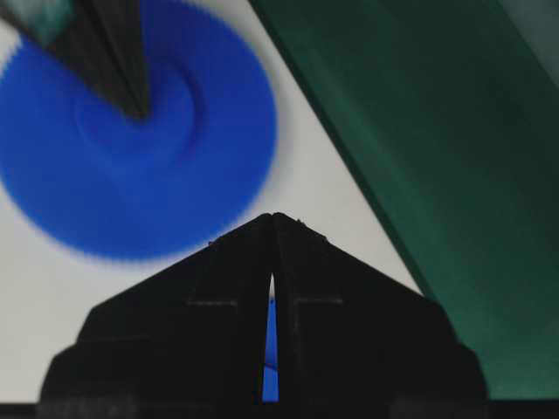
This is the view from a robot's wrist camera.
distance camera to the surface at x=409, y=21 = 13.8 inches.
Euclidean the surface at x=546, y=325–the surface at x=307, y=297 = 11.1 inches.
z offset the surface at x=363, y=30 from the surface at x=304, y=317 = 10.4 inches.
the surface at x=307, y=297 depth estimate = 3.6 inches.
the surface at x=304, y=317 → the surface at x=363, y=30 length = 11.7 inches.
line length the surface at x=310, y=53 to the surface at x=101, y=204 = 6.0 inches.
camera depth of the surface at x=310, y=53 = 13.5 inches.
